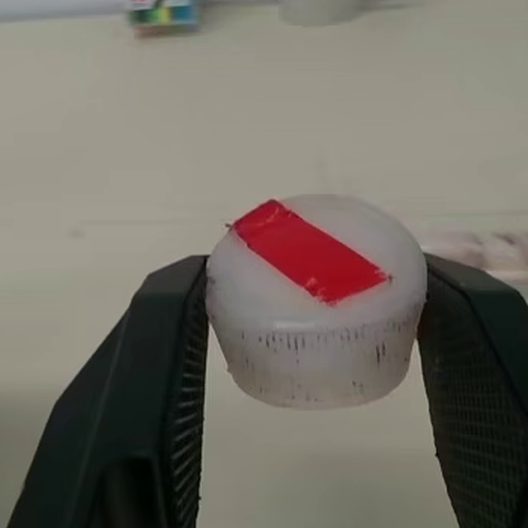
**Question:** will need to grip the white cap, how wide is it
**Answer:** roughly 3.2 centimeters

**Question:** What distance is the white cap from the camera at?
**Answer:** roughly 8.2 centimeters

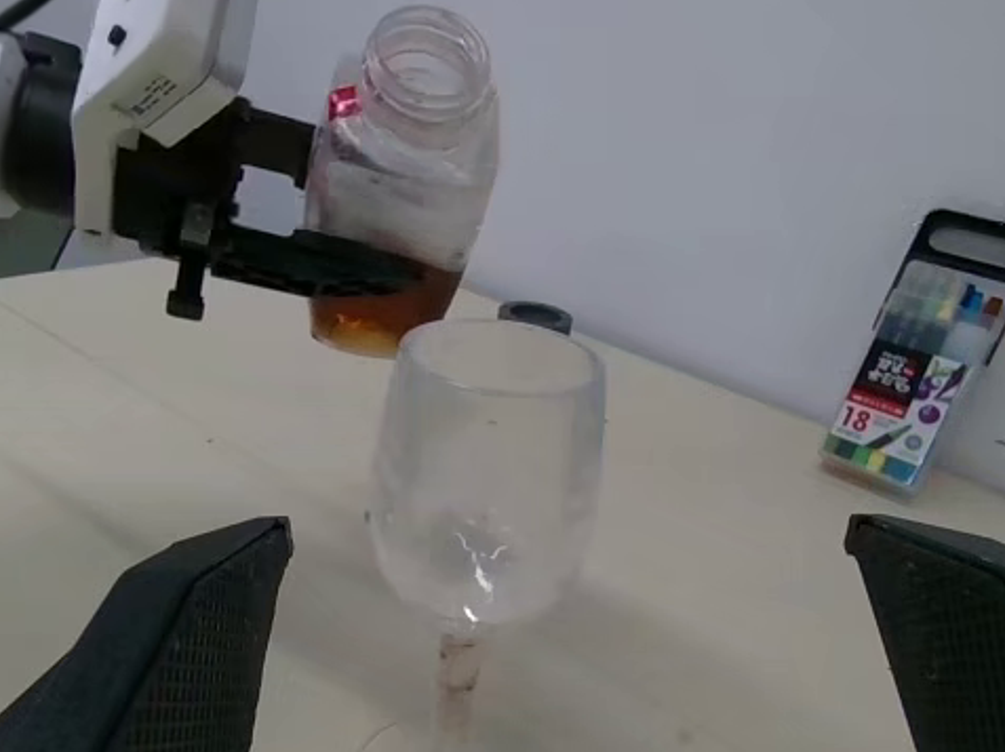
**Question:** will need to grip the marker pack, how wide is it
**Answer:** roughly 7.3 centimeters

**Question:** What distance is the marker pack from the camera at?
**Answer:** roughly 55.3 centimeters

